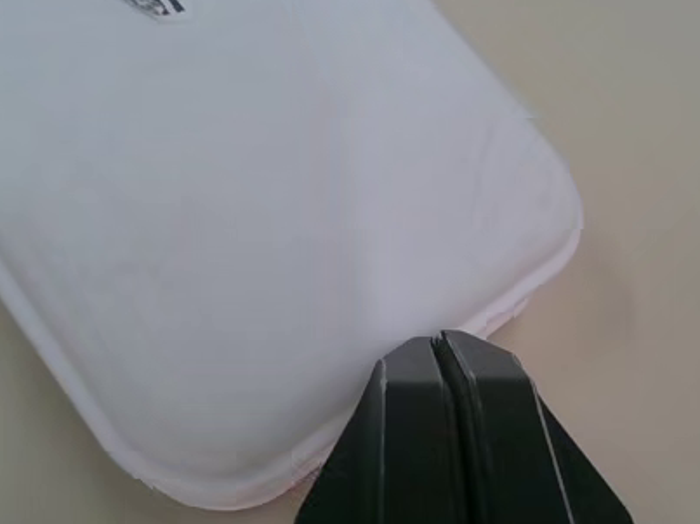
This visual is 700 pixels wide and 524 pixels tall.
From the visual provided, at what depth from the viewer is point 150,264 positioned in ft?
0.31

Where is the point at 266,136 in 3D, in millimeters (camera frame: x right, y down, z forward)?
(-13, -19, 108)

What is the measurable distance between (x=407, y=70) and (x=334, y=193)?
3.1 cm

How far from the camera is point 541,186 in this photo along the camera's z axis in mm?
114

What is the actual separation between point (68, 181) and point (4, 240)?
0.01m

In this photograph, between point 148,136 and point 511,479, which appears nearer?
point 511,479

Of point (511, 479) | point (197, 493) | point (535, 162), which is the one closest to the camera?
point (511, 479)

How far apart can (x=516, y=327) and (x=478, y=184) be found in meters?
0.03

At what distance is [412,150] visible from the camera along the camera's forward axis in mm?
113

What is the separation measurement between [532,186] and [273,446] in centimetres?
6.1

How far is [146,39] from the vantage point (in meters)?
0.11

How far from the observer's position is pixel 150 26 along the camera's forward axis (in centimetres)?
11.5

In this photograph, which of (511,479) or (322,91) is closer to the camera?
(511,479)

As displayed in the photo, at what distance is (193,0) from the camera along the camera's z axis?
11.9 centimetres

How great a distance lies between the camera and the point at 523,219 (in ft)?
0.36

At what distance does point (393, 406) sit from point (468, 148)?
59 mm

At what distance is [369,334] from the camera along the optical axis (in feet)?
0.31

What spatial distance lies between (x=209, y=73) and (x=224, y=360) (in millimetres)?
49

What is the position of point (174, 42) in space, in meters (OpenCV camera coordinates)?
(-0.028, -0.035, 0.114)

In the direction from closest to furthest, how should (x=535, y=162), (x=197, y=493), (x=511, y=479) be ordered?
1. (x=511, y=479)
2. (x=197, y=493)
3. (x=535, y=162)

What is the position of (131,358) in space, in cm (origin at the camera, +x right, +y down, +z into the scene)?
(-2.7, 1.2, 8.7)

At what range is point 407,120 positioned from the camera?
11.6 centimetres
